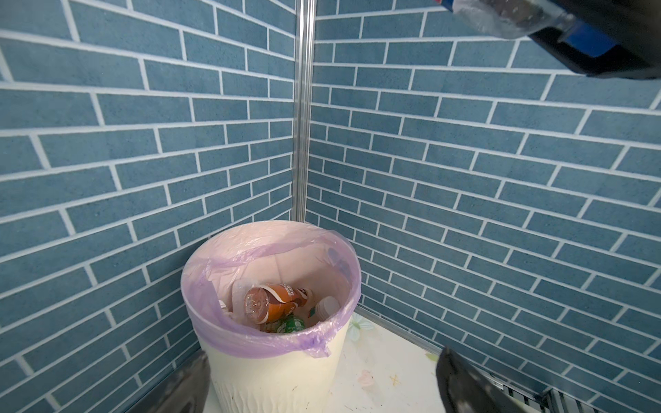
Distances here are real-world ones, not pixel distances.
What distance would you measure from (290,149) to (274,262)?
31.5 cm

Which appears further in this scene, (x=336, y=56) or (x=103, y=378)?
(x=336, y=56)

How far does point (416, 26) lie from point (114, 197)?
58.6cm

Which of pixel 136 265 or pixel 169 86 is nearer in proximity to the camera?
pixel 169 86

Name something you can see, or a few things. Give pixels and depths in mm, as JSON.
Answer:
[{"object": "green bottle", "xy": [289, 323], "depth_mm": 397}, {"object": "brown bottle", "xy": [275, 300], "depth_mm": 387}]

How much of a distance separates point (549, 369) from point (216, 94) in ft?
2.957

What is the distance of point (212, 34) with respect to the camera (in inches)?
15.16

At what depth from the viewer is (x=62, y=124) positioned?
27.0 centimetres

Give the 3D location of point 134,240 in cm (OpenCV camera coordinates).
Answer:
(-30.2, 2.2, 37.4)

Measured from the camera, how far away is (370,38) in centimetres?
48.9

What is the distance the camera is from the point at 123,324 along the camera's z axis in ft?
1.298

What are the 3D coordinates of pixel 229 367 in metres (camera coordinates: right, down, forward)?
(-0.114, 0.165, 0.289)

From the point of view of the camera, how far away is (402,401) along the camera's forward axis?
0.498 m

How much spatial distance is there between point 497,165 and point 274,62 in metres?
0.505

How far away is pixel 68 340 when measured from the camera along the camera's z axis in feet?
1.100

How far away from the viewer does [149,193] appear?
371mm

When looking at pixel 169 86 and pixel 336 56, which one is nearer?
pixel 169 86

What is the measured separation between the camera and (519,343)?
0.547 m
